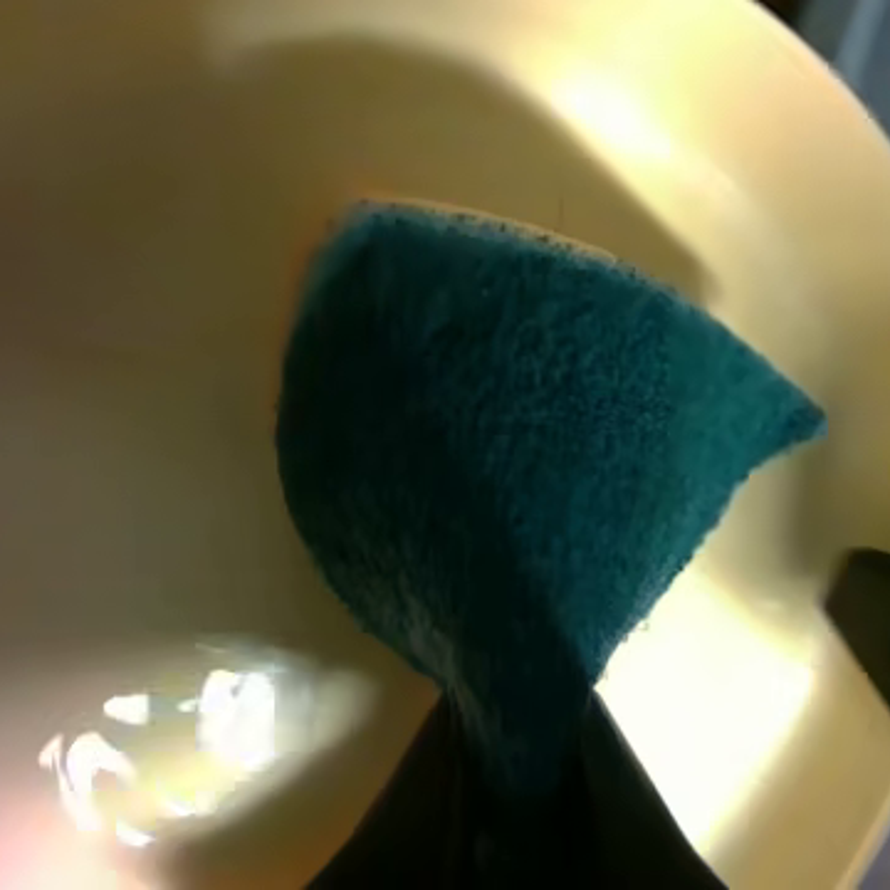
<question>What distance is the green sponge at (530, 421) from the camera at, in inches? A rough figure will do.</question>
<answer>3 inches</answer>
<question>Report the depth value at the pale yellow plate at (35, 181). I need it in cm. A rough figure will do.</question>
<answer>8 centimeters</answer>
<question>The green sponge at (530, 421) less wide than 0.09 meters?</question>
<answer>yes</answer>
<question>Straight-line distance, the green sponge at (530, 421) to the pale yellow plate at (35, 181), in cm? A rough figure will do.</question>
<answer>5 centimeters</answer>
